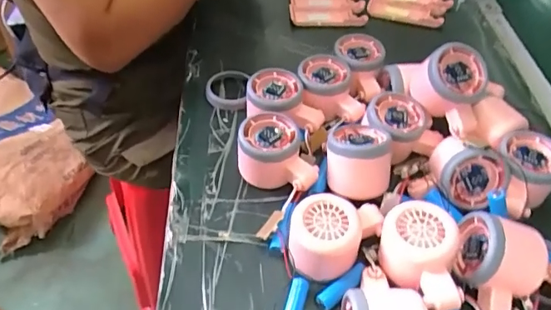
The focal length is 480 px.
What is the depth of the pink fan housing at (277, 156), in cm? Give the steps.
Edge pixels: (238, 168), (318, 168)
Actual size ≈ 7.8 cm
Apparent size = 318 - 238 = 80 px
Depth = focal length * actual size / apparent size = 480 * 7.8 / 80 = 46.8 cm
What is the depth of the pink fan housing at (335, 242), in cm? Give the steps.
Edge pixels: (289, 233), (379, 233)
Actual size ≈ 7.6 cm
Apparent size = 379 - 289 = 90 px
Depth = focal length * actual size / apparent size = 480 * 7.6 / 90 = 40.5 cm
